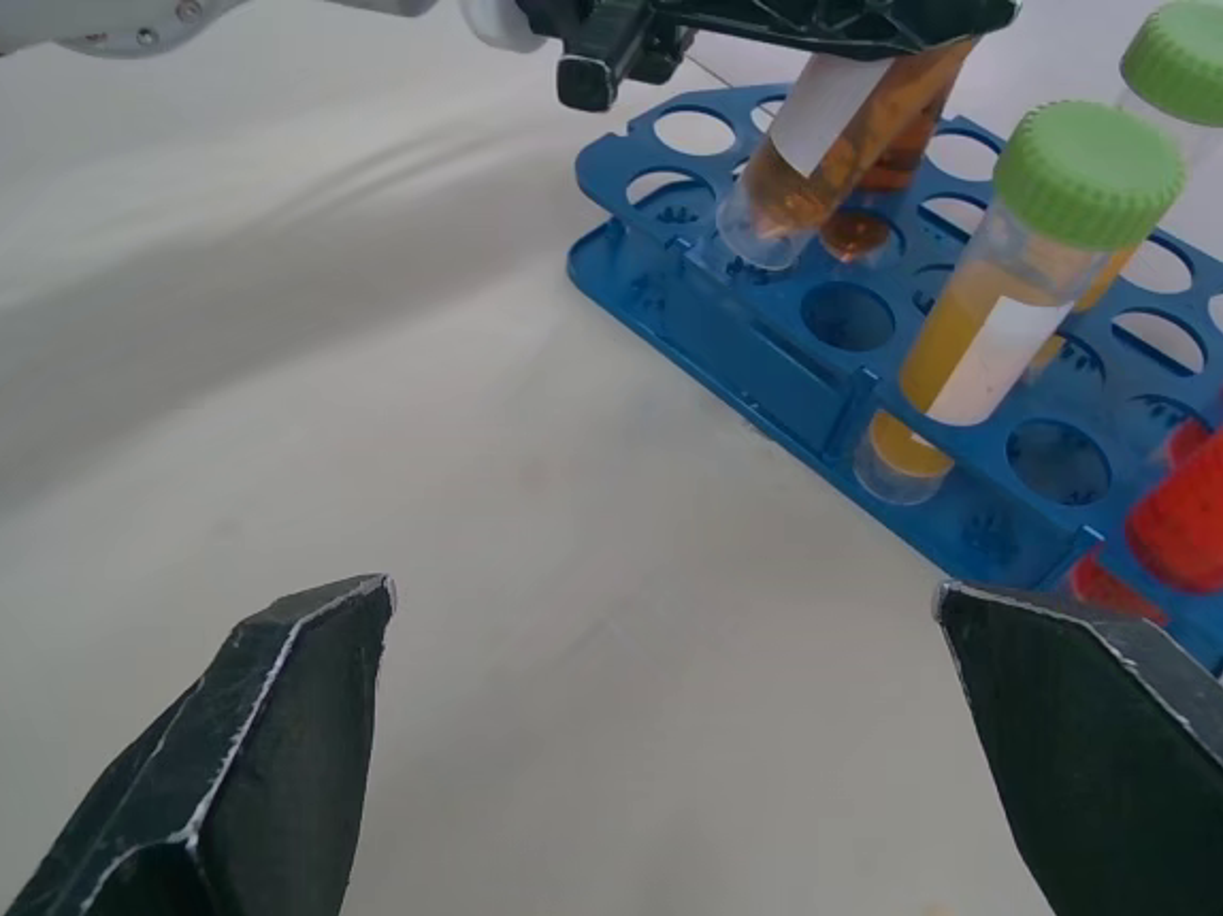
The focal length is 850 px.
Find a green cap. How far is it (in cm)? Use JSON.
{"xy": [1089, 175], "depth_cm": 16.1}
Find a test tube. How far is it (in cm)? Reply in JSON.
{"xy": [849, 107], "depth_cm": 20.9}
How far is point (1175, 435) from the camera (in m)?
0.231
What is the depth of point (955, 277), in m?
0.199
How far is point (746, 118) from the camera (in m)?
0.292
